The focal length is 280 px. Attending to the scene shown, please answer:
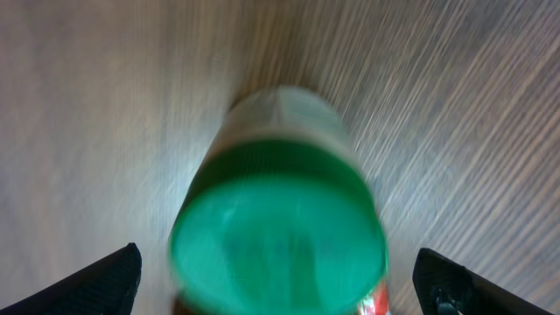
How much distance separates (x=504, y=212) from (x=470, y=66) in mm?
103

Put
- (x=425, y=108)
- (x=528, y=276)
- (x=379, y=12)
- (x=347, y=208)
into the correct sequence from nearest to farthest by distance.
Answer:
(x=347, y=208), (x=379, y=12), (x=425, y=108), (x=528, y=276)

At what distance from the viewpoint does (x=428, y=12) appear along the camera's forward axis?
0.13 metres

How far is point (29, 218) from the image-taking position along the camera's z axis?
0.666ft

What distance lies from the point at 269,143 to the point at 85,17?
0.12m

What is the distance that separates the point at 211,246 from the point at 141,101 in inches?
4.27

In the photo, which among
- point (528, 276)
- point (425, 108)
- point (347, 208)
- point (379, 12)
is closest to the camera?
point (347, 208)

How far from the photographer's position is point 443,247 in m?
0.20

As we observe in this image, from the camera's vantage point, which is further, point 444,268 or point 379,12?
point 379,12

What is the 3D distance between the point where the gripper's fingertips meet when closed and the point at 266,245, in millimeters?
17

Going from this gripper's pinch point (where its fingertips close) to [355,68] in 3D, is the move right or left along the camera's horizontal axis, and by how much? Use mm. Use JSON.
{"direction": "right", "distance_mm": 39}

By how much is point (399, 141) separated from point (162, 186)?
0.15 m

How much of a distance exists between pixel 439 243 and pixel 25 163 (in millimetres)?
279

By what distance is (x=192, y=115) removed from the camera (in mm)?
158

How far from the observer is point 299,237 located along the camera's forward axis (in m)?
0.08

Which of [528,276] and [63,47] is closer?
[63,47]

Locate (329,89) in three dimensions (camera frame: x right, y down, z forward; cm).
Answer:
(2.7, -3.5, 14.7)

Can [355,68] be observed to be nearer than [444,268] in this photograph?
No

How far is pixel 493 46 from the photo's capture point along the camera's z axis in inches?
5.24

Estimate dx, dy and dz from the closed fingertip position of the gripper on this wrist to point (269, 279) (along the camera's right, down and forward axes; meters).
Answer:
(-0.002, 0.003, -0.009)

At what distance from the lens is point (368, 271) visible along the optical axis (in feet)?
0.28

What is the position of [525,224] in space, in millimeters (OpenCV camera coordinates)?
(161, 44, 183)

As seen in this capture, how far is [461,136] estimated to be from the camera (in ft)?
0.51

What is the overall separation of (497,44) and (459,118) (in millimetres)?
38

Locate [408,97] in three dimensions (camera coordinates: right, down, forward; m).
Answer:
(0.068, -0.031, 0.147)

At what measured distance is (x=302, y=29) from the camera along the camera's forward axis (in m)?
0.13

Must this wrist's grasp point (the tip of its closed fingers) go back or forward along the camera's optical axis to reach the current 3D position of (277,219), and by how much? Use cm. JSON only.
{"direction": "back", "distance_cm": 1.8}
